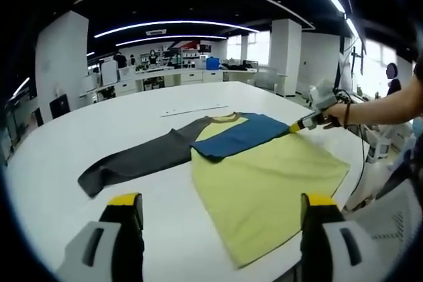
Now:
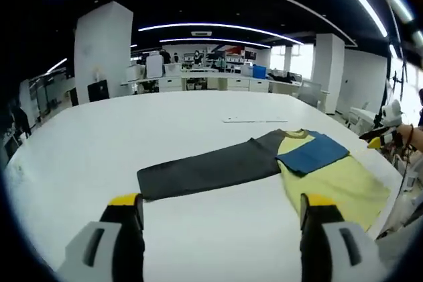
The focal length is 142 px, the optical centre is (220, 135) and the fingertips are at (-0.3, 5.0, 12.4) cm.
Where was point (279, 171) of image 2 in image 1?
[190, 159]
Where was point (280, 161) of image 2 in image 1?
[193, 148]
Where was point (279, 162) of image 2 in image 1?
[192, 149]
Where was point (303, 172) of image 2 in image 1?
[218, 156]
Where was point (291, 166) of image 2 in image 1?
[204, 152]
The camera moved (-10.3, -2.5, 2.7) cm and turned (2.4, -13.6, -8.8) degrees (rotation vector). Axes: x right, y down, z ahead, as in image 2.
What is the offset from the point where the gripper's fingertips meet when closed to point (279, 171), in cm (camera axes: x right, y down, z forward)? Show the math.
Same point in image 1: (190, 159)
Lens distortion: too large to triangulate
Depth by eye ≈ 29.7 cm
Right of the camera ≈ 13.6 cm
Down from the camera ≈ 8.2 cm
Offset = (right, down, depth) - fingertips = (13.6, 8.2, 29.7) - (-0.3, 5.0, 12.4) = (13.9, 3.2, 17.3) cm
Would closing now pinch that exact spot? no
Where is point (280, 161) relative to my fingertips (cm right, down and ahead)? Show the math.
Same point in image 1: (193, 148)
Lens distortion: too large to triangulate
Depth by eye ≈ 32.0 cm
Right of the camera ≈ 14.7 cm
Down from the camera ≈ 6.3 cm
Offset = (right, down, depth) - fingertips = (14.7, 6.3, 32.0) - (-0.3, 5.0, 12.4) = (15.0, 1.3, 19.6) cm
Would closing now pinch that exact spot? no
